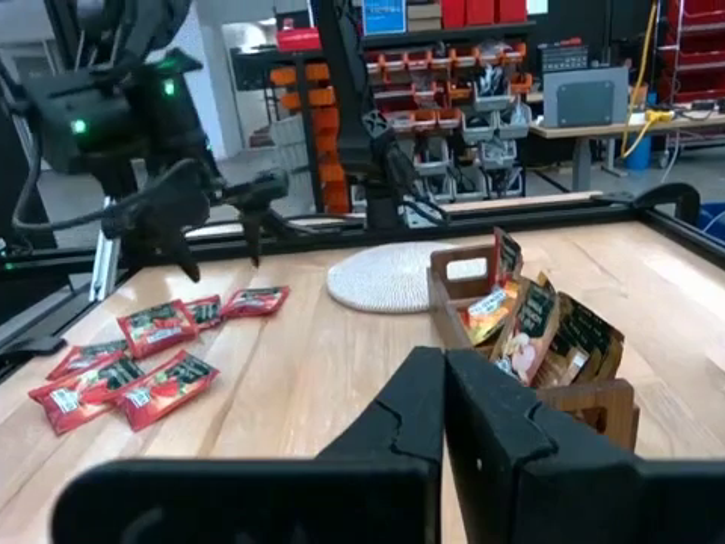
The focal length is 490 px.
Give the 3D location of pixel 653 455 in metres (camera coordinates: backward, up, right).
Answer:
(-0.289, -0.113, 0.179)

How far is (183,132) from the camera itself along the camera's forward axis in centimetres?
43.8

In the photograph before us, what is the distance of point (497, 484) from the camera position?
67 mm

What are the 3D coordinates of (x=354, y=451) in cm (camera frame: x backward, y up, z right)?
(-6.0, -2.2, -0.1)

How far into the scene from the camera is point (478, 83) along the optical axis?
6.512 feet

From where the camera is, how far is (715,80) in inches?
118.42

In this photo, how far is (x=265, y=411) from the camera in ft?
1.241

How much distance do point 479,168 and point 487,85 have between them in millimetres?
352

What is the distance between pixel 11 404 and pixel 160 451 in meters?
0.168

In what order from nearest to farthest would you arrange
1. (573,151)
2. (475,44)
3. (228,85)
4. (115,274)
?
(115,274), (475,44), (573,151), (228,85)

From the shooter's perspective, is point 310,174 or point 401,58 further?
point 310,174

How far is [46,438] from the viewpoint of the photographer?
0.374 meters

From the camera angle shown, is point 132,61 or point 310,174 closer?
point 132,61

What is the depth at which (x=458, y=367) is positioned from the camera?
0.293 feet

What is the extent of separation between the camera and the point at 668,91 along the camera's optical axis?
120.15 inches

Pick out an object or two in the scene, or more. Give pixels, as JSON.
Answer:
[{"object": "tray", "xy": [592, 399]}]

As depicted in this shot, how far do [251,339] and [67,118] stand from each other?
0.781ft

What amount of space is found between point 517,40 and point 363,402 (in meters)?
2.018
